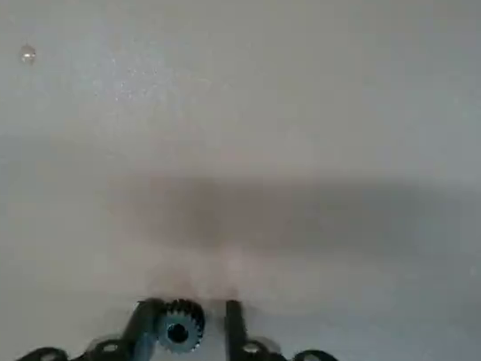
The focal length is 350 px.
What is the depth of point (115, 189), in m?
0.155
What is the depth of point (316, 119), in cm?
14.2
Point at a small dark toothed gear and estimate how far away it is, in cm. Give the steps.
Pixel: (182, 320)
Edges: (174, 352), (187, 300)
Span in the image = sqrt((187 - 174)^2 + (352 - 300)^2) = 54 px
Real span ≈ 2.3 cm
Depth = focal length * real span / span in the image = 350 * 2.3 / 54 = 14.9 cm
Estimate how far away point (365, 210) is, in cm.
14.7
